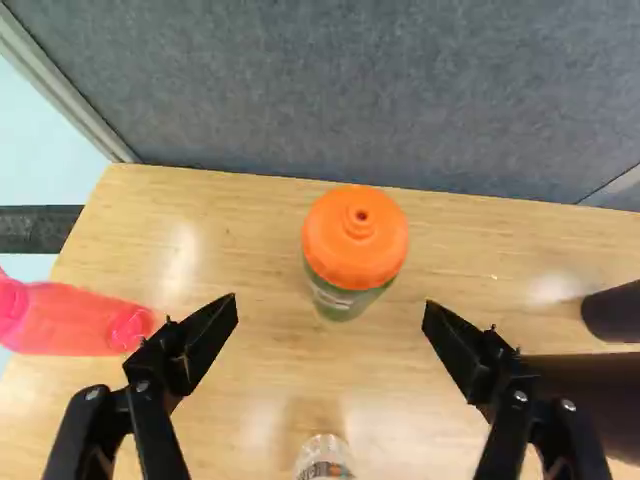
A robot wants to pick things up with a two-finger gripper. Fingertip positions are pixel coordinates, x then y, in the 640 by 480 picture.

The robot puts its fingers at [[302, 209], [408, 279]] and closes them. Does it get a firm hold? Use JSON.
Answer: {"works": true}

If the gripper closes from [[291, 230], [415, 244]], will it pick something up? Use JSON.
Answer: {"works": true}

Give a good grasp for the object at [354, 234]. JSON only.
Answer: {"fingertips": [[292, 226], [415, 261]]}

